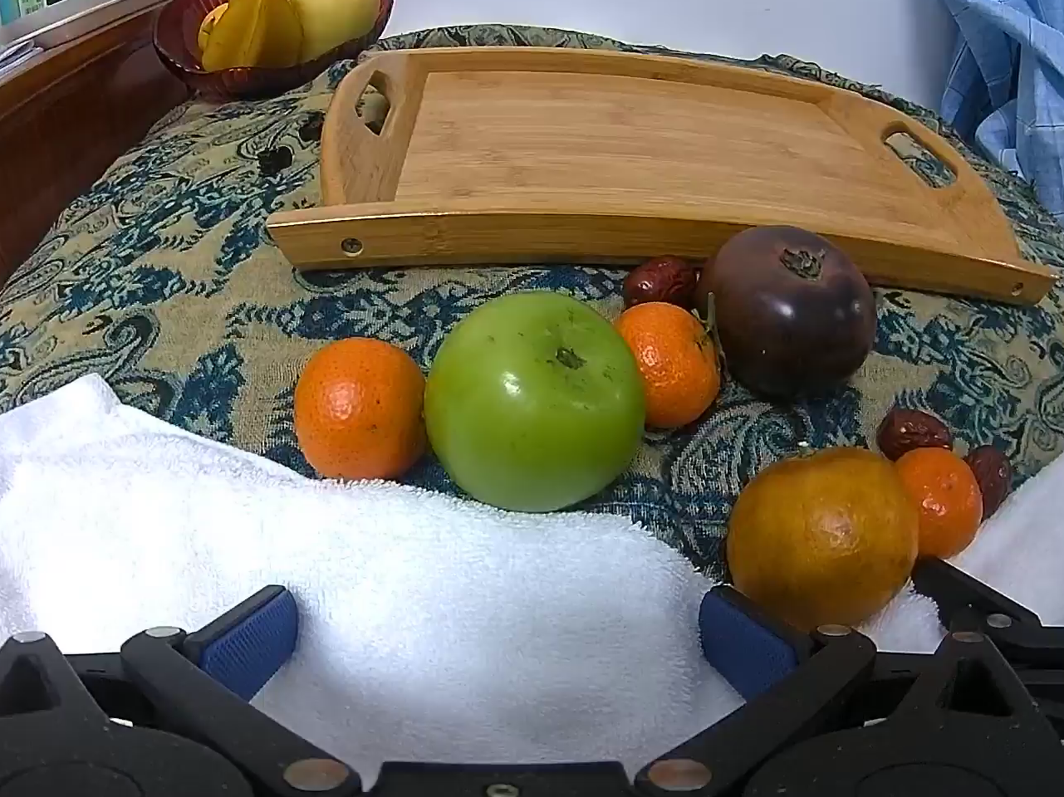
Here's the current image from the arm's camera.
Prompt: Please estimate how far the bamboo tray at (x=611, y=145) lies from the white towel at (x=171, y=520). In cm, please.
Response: ~27.9 centimetres

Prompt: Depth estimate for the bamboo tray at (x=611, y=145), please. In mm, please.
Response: ~302 millimetres

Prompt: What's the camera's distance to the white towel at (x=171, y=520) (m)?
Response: ~0.153 metres

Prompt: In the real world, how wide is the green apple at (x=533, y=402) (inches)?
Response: ~2.2 inches

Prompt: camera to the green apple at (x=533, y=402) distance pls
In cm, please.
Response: ~14.4 centimetres

